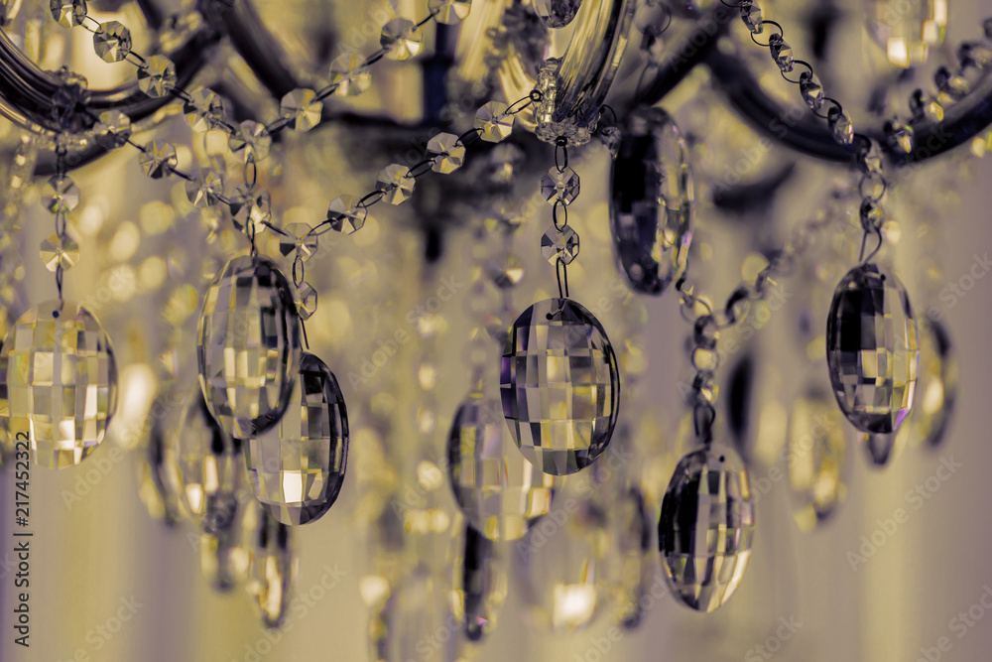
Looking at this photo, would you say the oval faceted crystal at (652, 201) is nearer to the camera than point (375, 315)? yes
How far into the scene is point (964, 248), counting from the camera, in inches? 18.3in
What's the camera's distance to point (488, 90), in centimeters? 42.3cm
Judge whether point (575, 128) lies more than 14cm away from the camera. yes
